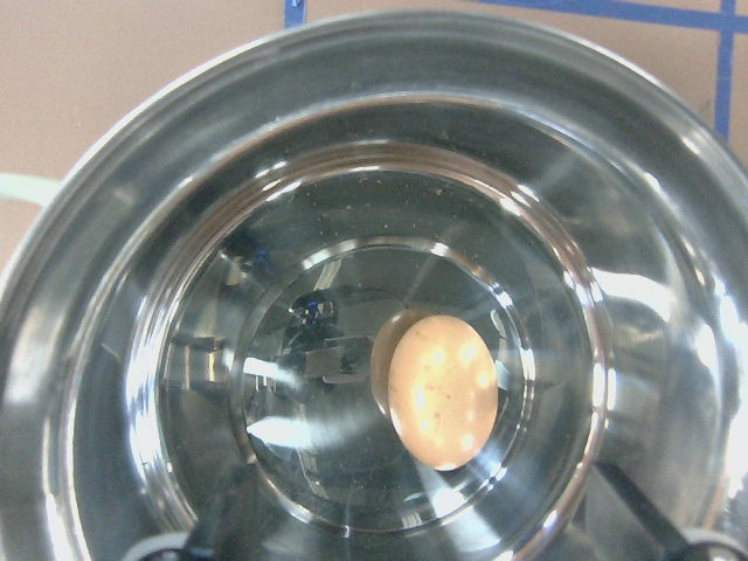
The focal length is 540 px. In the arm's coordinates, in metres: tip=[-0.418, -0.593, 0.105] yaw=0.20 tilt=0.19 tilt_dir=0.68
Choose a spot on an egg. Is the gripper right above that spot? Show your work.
Egg: pixel (442, 390)
Where the gripper would land: (374, 408)
Offset right in the picture: about 0.019 m
Offset up in the picture: about 0.015 m
Picture right, in the arm's axes = (cos(yaw), sin(yaw)) = (cos(0.20), sin(0.20)) = (0.980, 0.199)
Picture up, in the arm's axes = (-sin(yaw), cos(yaw)) = (-0.199, 0.980)
Move = offset right * picture right + offset up * picture up = 0.019 * (0.980, 0.199) + 0.015 * (-0.199, 0.980) = (0.016, 0.018) m
Target = tip + move = (-0.418, -0.593) + (0.016, 0.018) = (-0.402, -0.575) m
Distance to move = sqrt(0.016^2 + 0.018^2) = 0.024 m
Lined up (within 0.02 m)? 0.024 >= 0.02, so no
